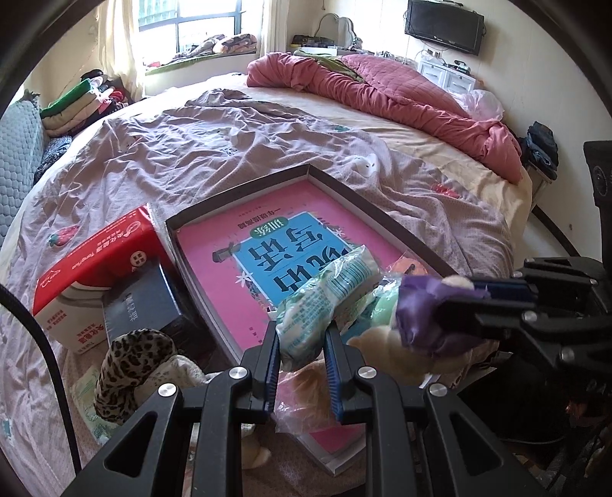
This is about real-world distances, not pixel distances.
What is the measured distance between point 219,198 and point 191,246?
2.91 inches

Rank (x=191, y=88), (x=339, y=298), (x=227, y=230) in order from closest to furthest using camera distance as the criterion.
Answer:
(x=339, y=298), (x=227, y=230), (x=191, y=88)

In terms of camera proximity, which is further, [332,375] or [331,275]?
[331,275]

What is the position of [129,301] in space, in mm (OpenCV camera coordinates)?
(-145, 28, 155)

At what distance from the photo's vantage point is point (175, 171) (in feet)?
1.251

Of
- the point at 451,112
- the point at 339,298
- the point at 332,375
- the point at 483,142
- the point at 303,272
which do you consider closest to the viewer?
the point at 332,375

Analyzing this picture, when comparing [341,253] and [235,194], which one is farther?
[235,194]

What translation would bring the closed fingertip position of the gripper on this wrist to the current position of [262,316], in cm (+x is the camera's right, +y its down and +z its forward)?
(-3.8, 1.0, 8.2)

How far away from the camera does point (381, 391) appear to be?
6.8cm

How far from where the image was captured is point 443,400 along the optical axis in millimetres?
59

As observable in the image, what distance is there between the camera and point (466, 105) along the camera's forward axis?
59.5cm

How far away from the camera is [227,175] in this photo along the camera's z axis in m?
0.324

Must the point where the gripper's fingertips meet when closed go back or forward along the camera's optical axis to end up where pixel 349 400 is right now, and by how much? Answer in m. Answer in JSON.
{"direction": "back", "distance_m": 0.060}

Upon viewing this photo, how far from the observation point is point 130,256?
16.8 cm

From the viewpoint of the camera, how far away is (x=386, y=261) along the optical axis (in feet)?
0.866

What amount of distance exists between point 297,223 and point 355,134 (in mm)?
331

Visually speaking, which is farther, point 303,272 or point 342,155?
point 342,155

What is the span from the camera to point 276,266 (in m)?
0.248

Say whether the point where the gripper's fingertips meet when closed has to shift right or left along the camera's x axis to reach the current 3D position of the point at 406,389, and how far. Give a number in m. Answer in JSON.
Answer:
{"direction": "right", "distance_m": 0.038}

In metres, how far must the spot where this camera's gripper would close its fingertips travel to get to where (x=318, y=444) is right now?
0.101

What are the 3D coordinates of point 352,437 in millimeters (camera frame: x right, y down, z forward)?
(38, 132, 145)

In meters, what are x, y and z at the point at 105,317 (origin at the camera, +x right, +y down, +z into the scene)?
(-0.171, 0.043, 0.146)

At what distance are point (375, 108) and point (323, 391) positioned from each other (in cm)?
84.3

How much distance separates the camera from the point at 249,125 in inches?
19.34

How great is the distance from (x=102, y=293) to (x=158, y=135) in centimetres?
57.2

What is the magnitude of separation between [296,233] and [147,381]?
0.223 metres

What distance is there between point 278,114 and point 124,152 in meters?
0.448
